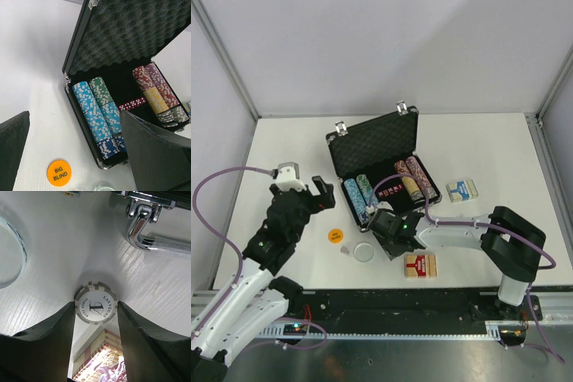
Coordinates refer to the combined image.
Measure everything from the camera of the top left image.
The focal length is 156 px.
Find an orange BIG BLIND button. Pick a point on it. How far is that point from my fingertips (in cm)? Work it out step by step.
Where the fingertips would meet: pixel (74, 115), depth ≈ 14.9 cm
Orange BIG BLIND button: pixel (59, 172), depth ≈ 31.0 cm
Ahead = object depth - fingertip depth = 31.0 - 14.9 = 16.1 cm
Right of the fingertips ≈ -3.2 cm
Down from the fingertips ≈ 13.4 cm
Straight-line distance = √(ahead² + right² + down²) = √(16.1² + (-3.2)² + 13.4²) = 21.2 cm
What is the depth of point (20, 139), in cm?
12.6
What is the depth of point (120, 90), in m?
0.419
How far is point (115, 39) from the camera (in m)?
0.310
